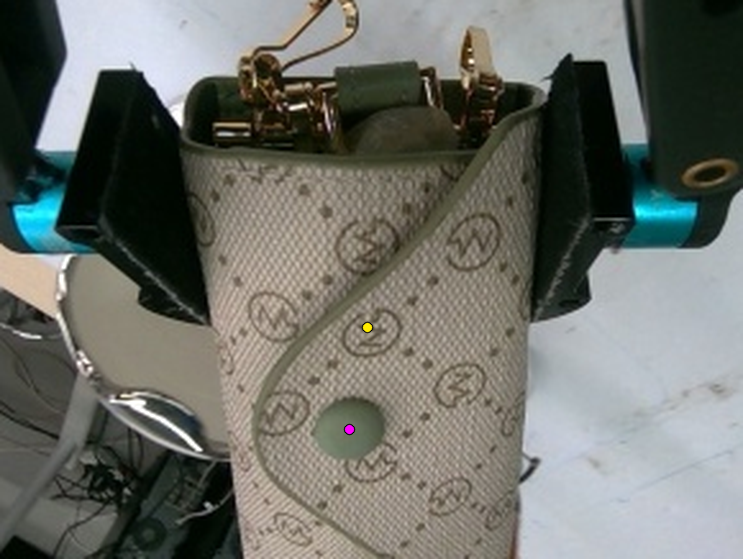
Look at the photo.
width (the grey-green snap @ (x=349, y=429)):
1.2cm
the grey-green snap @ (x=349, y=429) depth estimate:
9.2cm
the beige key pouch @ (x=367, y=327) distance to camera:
8.9cm
